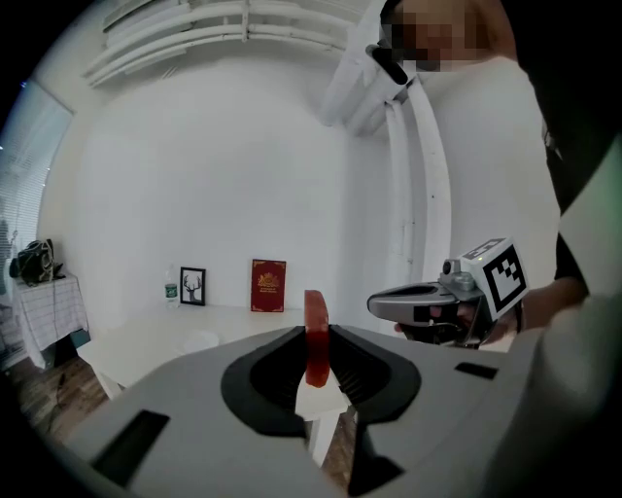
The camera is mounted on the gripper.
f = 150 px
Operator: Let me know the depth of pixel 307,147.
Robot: About 80 cm
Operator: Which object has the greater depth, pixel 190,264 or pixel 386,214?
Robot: Pixel 386,214
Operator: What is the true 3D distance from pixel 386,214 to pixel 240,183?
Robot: About 93 cm
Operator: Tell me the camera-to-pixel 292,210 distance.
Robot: About 79 cm
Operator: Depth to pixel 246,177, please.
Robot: About 73 cm
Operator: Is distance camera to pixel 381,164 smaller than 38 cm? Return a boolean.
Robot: False
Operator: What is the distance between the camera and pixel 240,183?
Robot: About 72 cm
